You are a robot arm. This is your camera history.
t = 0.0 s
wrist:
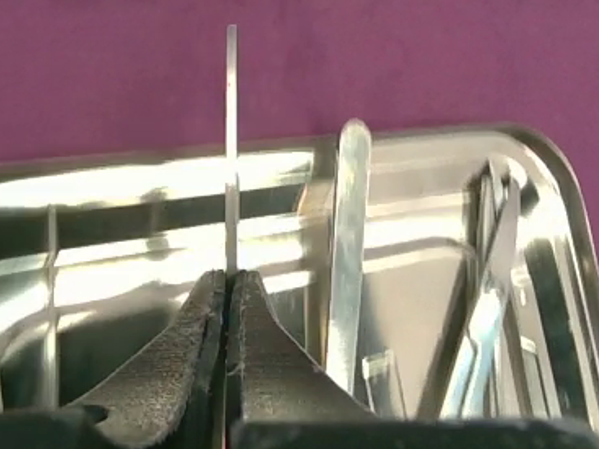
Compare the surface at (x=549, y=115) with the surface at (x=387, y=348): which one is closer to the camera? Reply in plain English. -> Pretty sure it's the surface at (x=387, y=348).
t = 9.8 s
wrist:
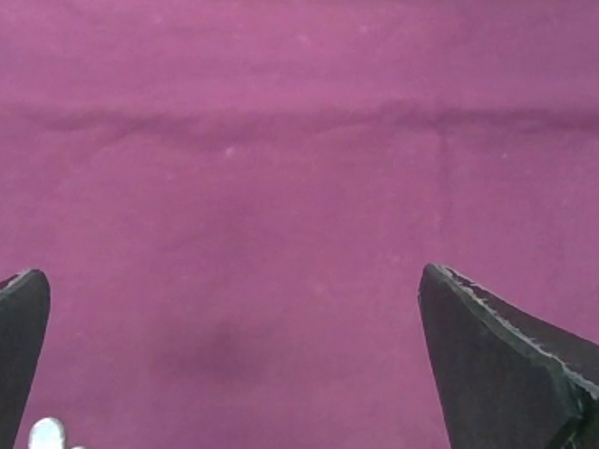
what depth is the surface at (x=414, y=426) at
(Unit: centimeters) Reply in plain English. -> Around 24.1 cm.
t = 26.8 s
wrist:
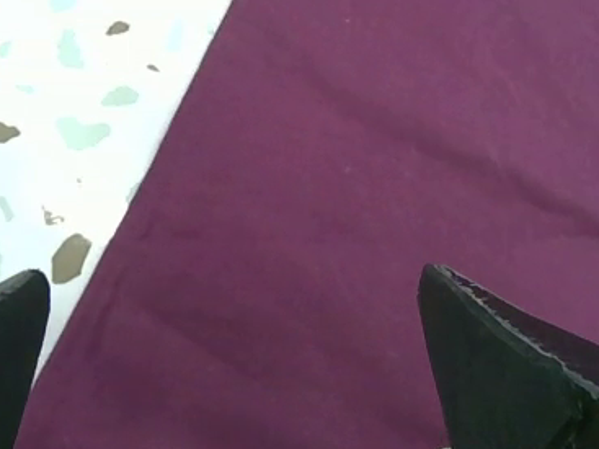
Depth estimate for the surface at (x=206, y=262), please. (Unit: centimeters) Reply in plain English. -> That's 25.1 cm.
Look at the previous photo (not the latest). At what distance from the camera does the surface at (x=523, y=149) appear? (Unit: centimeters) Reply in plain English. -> I'd say 25.9 cm.
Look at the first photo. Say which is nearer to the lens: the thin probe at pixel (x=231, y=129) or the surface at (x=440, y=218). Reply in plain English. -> It looks like the thin probe at pixel (x=231, y=129) is nearer.
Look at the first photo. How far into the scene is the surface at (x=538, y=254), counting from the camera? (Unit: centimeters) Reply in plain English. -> About 23.2 cm from the camera.
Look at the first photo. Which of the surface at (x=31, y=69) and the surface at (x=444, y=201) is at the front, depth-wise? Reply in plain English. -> The surface at (x=31, y=69) is the nearer one.
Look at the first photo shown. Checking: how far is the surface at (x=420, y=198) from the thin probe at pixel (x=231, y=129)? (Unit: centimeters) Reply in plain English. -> That's roughly 7.1 cm.
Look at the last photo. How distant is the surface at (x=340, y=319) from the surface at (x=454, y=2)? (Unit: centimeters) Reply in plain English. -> Somewhere around 15.5 cm.
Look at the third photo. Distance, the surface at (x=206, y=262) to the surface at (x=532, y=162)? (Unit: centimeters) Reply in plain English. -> My estimate is 15.0 cm.
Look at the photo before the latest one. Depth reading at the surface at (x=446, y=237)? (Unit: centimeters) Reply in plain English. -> Looks like 25.1 cm.
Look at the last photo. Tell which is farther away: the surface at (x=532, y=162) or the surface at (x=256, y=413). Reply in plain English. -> It would be the surface at (x=532, y=162).
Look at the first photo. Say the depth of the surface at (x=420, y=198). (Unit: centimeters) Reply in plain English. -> Close to 21.6 cm.
